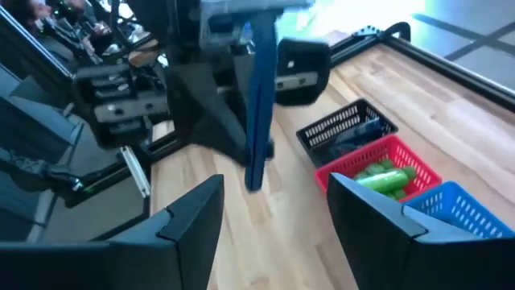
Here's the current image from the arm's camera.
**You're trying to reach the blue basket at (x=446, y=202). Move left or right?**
Right.

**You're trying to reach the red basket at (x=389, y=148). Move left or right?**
Right.

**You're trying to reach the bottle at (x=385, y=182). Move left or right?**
Right.

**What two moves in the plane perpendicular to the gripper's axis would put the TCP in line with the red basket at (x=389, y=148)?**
21.8 centimeters to the right and 10.9 centimeters down.

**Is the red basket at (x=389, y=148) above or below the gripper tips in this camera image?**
Above.

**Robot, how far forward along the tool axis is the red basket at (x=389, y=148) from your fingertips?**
32.7 centimeters.

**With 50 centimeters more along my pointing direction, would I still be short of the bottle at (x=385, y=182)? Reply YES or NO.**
NO.

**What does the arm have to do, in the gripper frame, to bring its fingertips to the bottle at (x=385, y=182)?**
18.5 centimeters to the right, 13.8 centimeters down and 25.8 centimeters forward.

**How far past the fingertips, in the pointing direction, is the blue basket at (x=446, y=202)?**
22.3 centimeters.

